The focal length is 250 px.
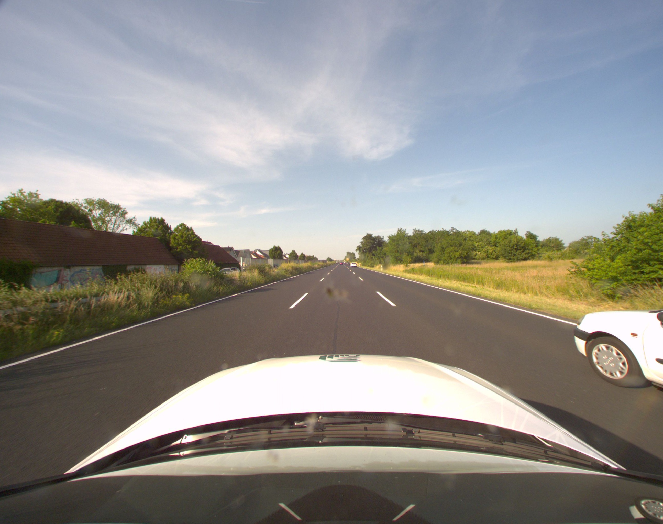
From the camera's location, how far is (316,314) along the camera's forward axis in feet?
24.0

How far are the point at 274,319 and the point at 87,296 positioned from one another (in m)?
5.01

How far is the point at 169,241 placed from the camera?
37.2 meters

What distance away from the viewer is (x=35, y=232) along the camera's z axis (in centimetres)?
2244

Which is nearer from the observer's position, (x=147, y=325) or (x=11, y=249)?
(x=147, y=325)

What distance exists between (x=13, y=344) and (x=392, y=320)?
772 cm

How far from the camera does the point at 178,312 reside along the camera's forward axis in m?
8.03

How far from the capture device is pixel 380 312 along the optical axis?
7.39 m

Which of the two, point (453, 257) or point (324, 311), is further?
point (453, 257)

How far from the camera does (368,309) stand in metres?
7.85

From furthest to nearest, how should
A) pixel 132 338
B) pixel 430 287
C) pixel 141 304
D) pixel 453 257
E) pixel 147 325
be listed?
pixel 453 257, pixel 430 287, pixel 141 304, pixel 147 325, pixel 132 338

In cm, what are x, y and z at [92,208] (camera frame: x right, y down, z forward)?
(-7392, -1553, 7525)

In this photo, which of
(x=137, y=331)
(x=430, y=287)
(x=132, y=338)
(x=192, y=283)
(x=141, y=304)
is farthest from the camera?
(x=430, y=287)

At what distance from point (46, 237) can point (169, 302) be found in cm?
2592

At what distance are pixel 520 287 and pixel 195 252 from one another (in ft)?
132

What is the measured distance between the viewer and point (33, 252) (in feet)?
68.9

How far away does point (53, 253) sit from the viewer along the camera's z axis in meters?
22.3

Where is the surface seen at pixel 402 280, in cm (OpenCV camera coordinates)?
(519, 155, 1936)

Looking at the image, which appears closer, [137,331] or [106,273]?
[137,331]

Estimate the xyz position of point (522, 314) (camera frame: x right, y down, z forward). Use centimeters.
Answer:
(513, 148, 684)

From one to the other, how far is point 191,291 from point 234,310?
312 centimetres

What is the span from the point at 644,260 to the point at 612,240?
2.02m

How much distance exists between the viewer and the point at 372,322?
20.2 ft
